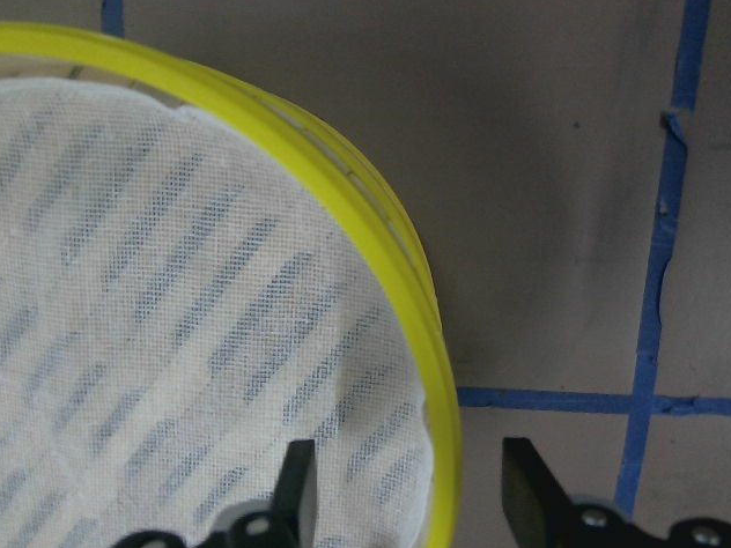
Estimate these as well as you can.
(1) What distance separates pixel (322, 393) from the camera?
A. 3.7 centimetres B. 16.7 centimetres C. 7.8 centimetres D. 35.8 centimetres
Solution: B
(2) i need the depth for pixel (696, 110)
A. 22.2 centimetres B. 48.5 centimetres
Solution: A
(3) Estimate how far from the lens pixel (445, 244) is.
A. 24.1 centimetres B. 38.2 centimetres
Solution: A
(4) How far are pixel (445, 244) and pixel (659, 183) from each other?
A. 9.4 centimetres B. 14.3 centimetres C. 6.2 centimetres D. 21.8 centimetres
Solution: A
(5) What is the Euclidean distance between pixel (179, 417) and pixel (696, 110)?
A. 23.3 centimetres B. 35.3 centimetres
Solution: A
